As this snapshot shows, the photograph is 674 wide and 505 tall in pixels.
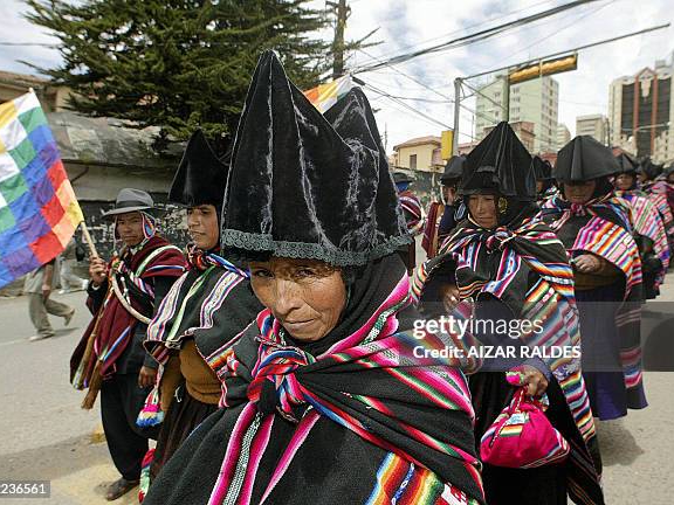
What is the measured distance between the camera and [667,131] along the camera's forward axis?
20908 millimetres

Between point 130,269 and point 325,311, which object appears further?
point 130,269

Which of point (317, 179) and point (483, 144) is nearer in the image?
point (317, 179)

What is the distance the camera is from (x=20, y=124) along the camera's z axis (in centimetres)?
346

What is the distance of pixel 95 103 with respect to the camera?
14.4m

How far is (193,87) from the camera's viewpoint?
46.5ft

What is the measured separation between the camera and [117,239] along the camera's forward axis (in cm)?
462

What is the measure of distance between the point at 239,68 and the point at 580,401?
44.6 ft

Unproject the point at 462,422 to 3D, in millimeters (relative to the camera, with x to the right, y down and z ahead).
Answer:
(316, 428, 1276)

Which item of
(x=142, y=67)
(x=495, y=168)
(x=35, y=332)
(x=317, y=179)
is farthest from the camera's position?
(x=142, y=67)

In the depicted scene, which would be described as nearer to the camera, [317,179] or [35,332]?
[317,179]

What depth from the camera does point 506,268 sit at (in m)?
2.74

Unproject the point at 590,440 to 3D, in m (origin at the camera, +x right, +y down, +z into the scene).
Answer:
(1.28, 0.95, 2.57)

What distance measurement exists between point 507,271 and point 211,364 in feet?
5.25

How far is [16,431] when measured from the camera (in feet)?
14.2

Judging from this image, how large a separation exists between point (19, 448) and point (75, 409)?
76 cm

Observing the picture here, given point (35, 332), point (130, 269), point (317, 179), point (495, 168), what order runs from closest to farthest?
point (317, 179), point (495, 168), point (130, 269), point (35, 332)

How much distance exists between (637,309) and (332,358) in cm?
326

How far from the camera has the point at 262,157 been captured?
1.18 meters

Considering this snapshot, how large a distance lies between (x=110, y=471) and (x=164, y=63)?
488 inches

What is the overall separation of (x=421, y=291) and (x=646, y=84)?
2232 centimetres

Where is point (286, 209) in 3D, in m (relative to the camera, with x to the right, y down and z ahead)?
(-0.12, -0.10, 1.17)

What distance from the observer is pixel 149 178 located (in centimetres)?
1507
